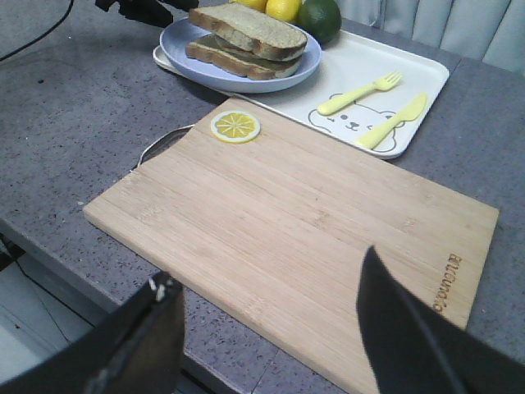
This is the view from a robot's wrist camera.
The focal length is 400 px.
How far does the hand have to reach forward to get level with the cutting board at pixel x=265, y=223?
[1] 24.1 centimetres
[2] 11.4 centimetres
[3] 50.8 centimetres
1
